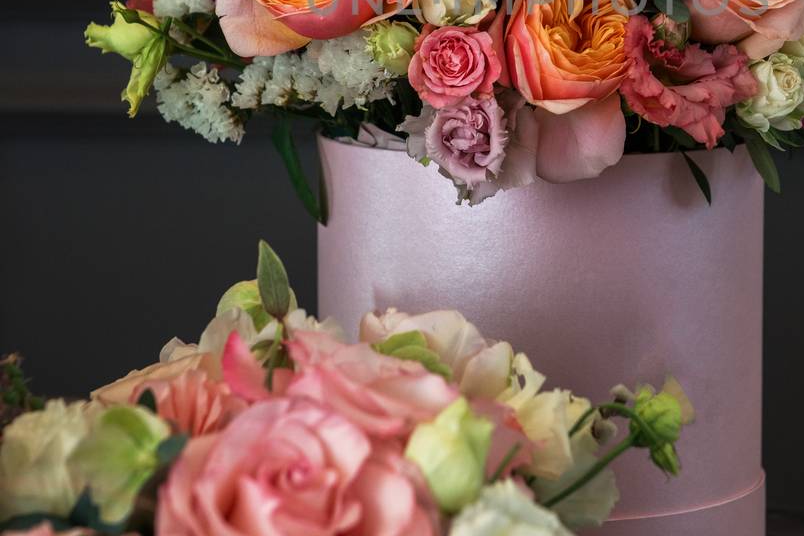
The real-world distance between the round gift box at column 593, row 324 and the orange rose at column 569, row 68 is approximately 13 cm.
